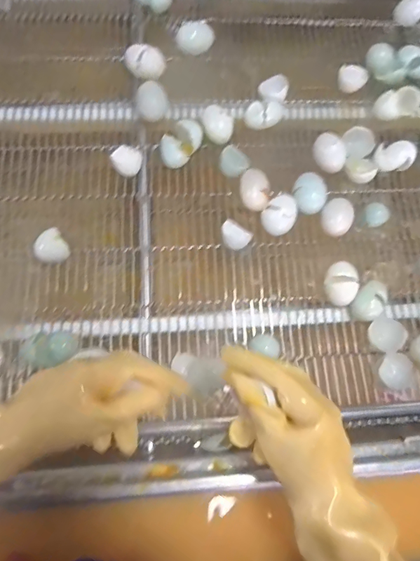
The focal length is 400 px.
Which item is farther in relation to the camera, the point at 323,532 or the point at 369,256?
the point at 369,256

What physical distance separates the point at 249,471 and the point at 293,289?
24.9 centimetres

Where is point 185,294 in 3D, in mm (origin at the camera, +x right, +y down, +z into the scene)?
(-34, 20, 555)

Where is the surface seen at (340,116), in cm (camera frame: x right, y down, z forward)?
(21.4, -26.8, 65.8)

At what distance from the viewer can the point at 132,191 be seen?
1.975ft

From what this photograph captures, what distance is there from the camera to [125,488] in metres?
0.422

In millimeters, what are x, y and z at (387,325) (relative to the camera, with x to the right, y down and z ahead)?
(235, 60, 526)

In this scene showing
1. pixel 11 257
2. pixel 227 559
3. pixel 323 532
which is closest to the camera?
pixel 323 532

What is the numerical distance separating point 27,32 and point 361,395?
0.941m

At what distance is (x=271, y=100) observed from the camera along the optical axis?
0.607 m

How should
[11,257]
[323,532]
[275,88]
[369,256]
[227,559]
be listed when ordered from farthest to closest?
[369,256] > [275,88] > [11,257] > [227,559] > [323,532]

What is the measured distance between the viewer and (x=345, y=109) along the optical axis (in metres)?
0.661

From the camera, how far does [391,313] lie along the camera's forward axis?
0.567 m

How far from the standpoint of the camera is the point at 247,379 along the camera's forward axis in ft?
1.169

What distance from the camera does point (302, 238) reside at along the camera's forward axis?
1.938ft

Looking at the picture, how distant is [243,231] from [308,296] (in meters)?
0.129

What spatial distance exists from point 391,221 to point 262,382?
59.0 cm

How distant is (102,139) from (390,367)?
535 millimetres

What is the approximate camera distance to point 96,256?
0.559 meters

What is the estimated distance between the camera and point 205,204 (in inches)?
23.40

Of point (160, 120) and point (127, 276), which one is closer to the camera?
point (127, 276)

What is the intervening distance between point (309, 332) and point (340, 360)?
0.055 m

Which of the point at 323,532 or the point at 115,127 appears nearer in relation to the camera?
the point at 323,532
